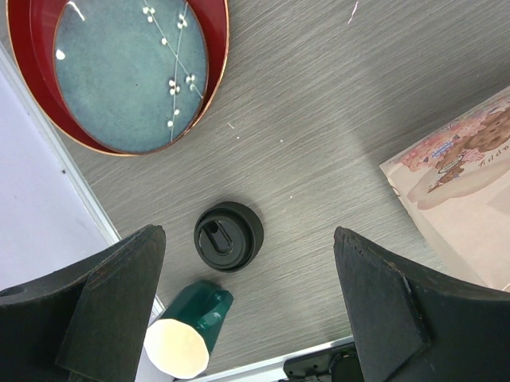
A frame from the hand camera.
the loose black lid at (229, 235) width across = 9.1 centimeters
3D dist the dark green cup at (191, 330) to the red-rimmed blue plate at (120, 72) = 32.9 centimeters
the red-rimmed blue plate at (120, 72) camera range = 39.6 centimeters
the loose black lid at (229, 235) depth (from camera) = 39.1 centimeters
